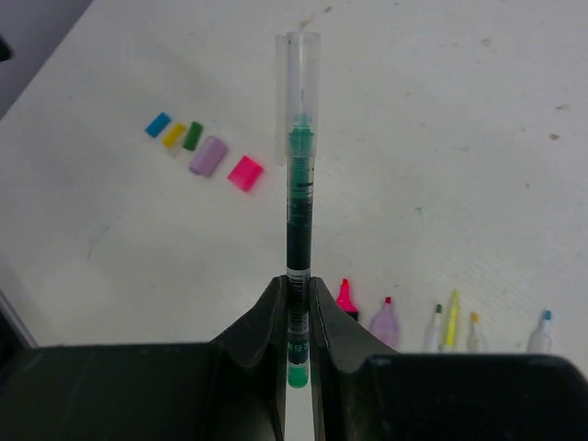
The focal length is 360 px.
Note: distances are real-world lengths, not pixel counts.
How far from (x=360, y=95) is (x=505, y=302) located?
0.744 feet

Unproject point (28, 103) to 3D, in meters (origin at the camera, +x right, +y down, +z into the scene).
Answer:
(-0.368, -0.166, 0.482)

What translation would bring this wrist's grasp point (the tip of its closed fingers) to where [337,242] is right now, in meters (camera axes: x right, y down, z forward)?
(0.035, -0.003, 0.183)

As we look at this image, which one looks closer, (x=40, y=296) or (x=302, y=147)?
(x=302, y=147)

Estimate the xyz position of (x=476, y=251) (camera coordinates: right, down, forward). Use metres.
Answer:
(0.145, 0.021, 0.299)

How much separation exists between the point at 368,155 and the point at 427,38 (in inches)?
5.09

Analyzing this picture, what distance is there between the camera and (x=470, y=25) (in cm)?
33.6

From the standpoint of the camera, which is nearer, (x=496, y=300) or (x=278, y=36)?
(x=496, y=300)

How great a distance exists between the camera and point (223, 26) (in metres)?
0.41

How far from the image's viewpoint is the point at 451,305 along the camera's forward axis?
29.5 centimetres

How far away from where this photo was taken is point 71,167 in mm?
440

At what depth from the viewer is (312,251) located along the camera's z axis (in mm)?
337

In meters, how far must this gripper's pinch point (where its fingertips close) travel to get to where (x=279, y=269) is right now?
0.20

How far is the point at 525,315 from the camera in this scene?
0.28 m

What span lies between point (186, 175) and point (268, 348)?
344mm

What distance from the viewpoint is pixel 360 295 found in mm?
318

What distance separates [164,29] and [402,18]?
0.930 ft

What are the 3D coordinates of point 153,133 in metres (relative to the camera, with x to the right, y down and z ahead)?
(-0.168, -0.105, 0.409)

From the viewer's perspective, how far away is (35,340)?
40.7 centimetres

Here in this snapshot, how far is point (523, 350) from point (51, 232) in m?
0.50

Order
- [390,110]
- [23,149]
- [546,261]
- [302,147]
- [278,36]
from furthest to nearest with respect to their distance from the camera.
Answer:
[23,149], [278,36], [390,110], [546,261], [302,147]

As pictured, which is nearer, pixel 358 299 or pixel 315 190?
pixel 358 299

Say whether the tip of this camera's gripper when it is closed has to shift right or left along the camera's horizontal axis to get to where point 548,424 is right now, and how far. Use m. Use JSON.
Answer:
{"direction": "right", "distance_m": 0.022}

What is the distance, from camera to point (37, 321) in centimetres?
41.1

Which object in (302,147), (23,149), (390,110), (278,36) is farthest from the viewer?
(23,149)

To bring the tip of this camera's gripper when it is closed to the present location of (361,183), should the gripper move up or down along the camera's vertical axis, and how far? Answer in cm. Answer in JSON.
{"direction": "up", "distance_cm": 5.8}

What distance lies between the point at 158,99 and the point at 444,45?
0.32m
